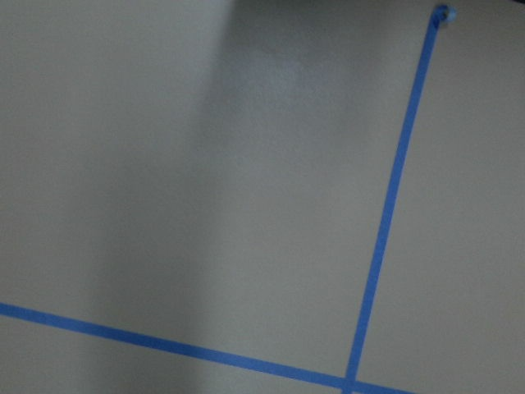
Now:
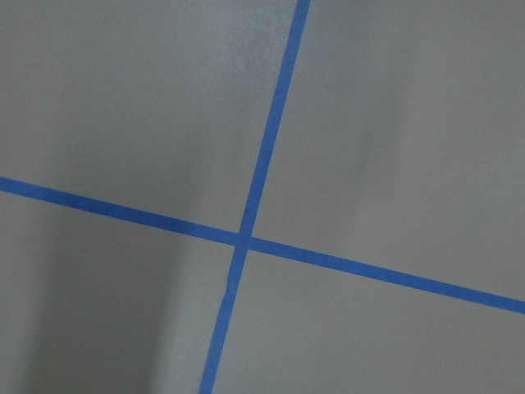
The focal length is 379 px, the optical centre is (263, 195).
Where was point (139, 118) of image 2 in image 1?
[262, 283]
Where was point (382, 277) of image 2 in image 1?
out of view
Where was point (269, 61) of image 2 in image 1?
[368, 231]
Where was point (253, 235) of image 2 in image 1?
[357, 379]
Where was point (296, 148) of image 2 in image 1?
[392, 304]
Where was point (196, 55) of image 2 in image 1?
[308, 228]
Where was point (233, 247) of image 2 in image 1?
[339, 390]
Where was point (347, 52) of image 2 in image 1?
[432, 220]
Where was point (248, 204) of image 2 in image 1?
[353, 354]
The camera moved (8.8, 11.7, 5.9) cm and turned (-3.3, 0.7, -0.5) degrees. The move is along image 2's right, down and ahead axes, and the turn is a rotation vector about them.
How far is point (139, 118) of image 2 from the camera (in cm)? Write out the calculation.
Match in image 1: (262, 283)
Lens distortion: small
Corrected for the turn = (262, 283) rotated by (3.3, -0.7, 0.5) degrees = (257, 260)
Parallax in y = 260 - 118 = 142 px
Pixels from centre = 260 - 195 = 65 px
Depth = (focal length · move down - pixels from centre · move ahead) / parallax = (379 · 11.7 - 65 · 5.9) / 142 = (4434.3 - 383.5) / 142 = 4050.8 / 142 = 28.5 cm
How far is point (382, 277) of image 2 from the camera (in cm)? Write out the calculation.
Match in image 1: out of view, so can't triangulate
Depth ≈ 30.2 cm
